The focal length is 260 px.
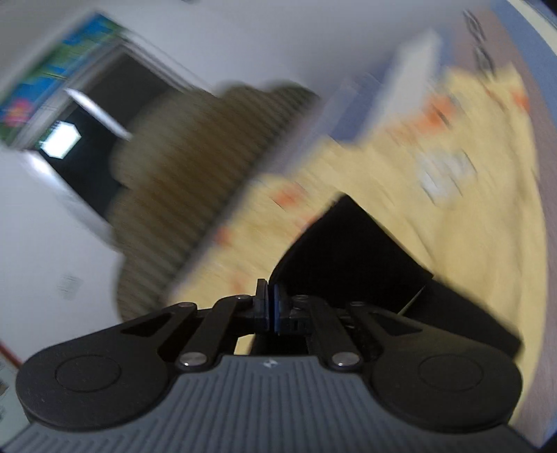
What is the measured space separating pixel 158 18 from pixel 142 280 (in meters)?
1.987

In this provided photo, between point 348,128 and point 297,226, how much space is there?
45.1 centimetres

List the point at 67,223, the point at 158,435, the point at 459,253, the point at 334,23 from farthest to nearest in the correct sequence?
1. the point at 334,23
2. the point at 67,223
3. the point at 459,253
4. the point at 158,435

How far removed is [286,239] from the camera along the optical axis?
1.689 ft

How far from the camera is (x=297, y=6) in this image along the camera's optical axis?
135.2 cm

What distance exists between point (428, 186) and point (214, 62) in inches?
72.60

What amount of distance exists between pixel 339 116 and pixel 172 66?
4.294ft

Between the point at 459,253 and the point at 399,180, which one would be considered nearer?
the point at 459,253

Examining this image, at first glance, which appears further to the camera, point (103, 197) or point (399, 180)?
point (103, 197)

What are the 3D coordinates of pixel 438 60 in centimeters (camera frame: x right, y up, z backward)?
(51.4, 50.7, -56.0)

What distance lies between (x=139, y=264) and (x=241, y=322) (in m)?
1.379

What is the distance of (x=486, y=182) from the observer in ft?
0.703

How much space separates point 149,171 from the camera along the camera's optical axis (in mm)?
1322

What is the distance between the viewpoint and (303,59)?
1699 millimetres

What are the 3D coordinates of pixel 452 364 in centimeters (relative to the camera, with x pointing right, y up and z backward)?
(4.5, -3.5, -4.6)

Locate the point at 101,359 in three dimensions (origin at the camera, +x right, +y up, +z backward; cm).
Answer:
(-4.3, -3.4, -4.9)

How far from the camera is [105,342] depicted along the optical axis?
56 millimetres

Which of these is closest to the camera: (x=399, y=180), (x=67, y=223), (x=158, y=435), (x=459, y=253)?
(x=158, y=435)

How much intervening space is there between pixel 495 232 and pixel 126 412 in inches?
11.17

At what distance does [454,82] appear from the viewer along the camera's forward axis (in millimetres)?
358

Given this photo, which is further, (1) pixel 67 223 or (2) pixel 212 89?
(2) pixel 212 89

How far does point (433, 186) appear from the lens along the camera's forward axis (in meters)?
0.274

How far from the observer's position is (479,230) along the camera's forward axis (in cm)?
19.7
